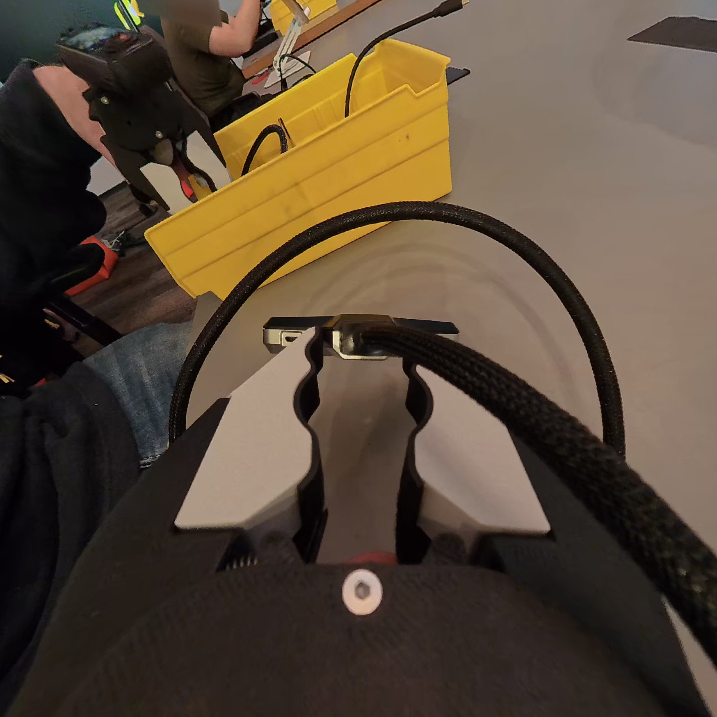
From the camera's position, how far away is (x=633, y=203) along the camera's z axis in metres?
0.24

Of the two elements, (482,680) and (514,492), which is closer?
(482,680)

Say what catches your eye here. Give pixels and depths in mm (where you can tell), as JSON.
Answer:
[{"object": "grey table", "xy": [564, 185], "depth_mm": 280}, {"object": "flat switch", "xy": [357, 334], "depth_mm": 135}, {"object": "yellow bin", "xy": [329, 193], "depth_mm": 301}, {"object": "thin cable", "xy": [449, 8]}]

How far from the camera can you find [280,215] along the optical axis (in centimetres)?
30.5

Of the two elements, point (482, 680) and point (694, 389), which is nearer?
point (482, 680)

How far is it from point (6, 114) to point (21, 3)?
3574 mm

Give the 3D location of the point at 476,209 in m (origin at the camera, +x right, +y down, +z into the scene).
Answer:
(0.107, -0.137, 0.306)

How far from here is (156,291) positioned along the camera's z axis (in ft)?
7.27

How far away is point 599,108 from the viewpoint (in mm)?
328

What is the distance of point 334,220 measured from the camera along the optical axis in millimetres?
146

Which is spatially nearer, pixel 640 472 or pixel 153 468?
pixel 153 468

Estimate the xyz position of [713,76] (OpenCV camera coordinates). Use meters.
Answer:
(0.309, -0.247, 0.292)

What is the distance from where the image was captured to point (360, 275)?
0.31m

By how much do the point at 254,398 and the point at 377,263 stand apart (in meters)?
0.24

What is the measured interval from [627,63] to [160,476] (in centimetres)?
55.1

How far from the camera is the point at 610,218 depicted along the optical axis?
24.0 cm

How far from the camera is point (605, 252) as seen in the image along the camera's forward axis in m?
0.23

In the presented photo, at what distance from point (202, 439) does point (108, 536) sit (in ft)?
0.08
